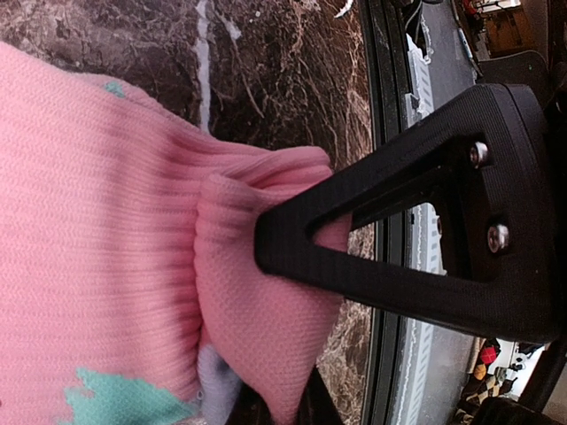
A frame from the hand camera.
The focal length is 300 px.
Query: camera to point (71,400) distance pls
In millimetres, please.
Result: 56mm
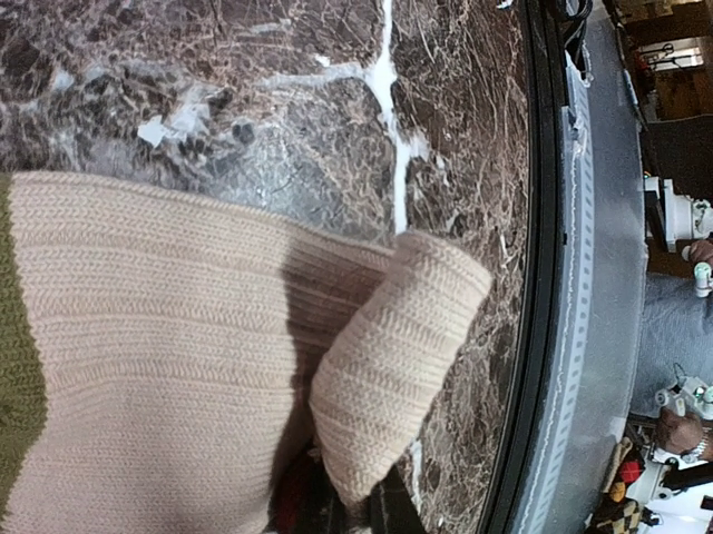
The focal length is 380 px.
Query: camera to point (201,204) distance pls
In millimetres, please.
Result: 70mm
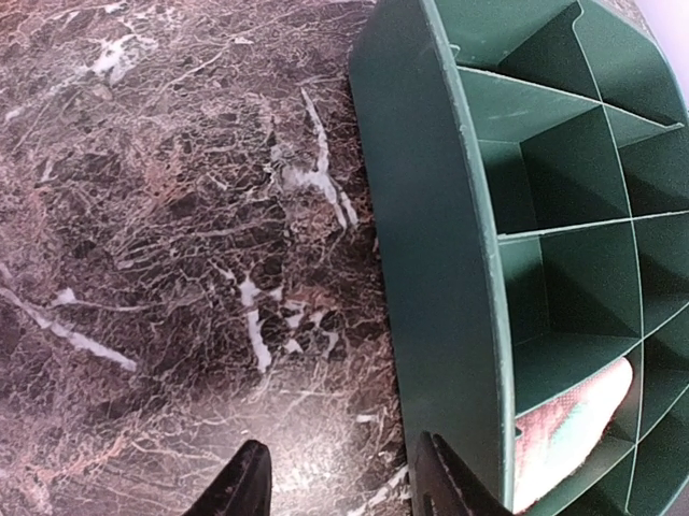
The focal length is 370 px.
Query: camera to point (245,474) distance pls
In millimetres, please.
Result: 71mm
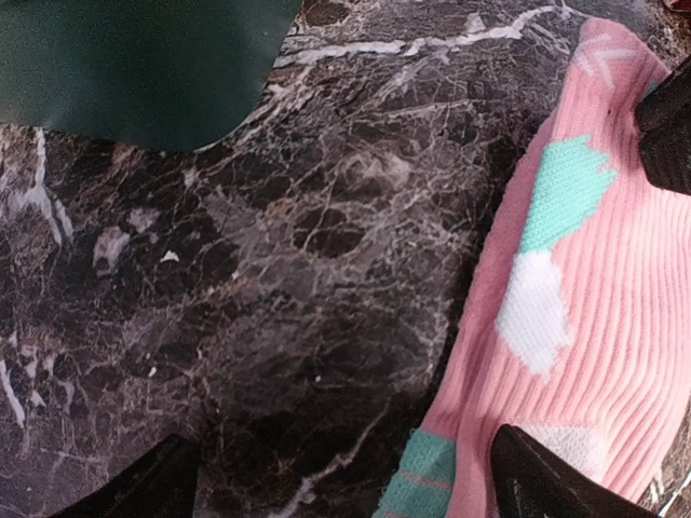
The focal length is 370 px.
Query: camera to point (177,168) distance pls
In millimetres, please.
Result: 107mm
